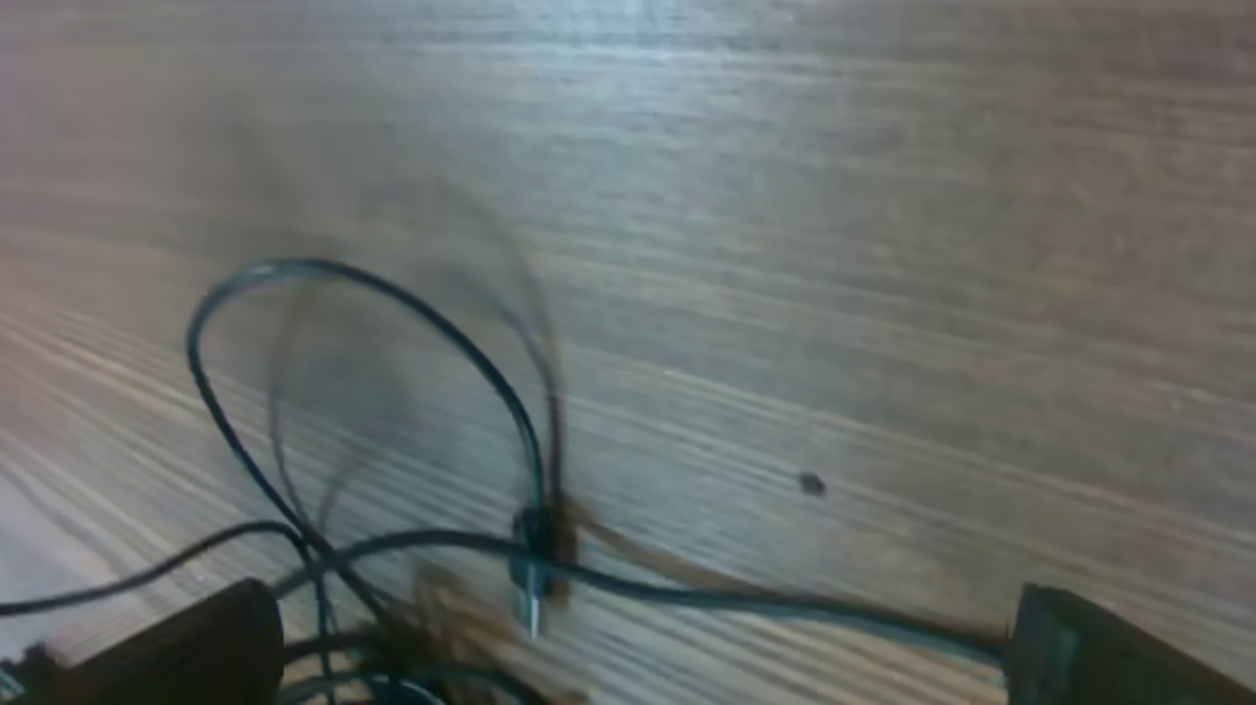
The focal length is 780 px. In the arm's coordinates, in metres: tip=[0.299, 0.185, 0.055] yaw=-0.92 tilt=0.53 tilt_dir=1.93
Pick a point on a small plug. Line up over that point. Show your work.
Small plug: pixel (535, 529)
Spot straight below the gripper: (825, 437)
Error right in the picture ≈ -0.073 m
Error up in the picture ≈ -0.041 m
Picture right, in the arm's axes = (cos(yaw), sin(yaw)) = (cos(-0.92), sin(-0.92)) = (0.606, -0.796)
Picture up, in the arm's axes = (-sin(yaw), cos(yaw)) = (0.796, 0.606)
Move = error right × picture right + error up × picture up = -0.073 × (0.606, -0.796) + (-0.041) × (0.796, 0.606) = (-0.077, 0.033) m
Target = tip + move = (0.299, 0.185) + (-0.077, 0.033) = (0.222, 0.218) m
Distance to move = √((-0.077)² + 0.033²) = 0.084 m
Lined up before the move (within 0.02 m)? 0.084 ≥ 0.02, so no
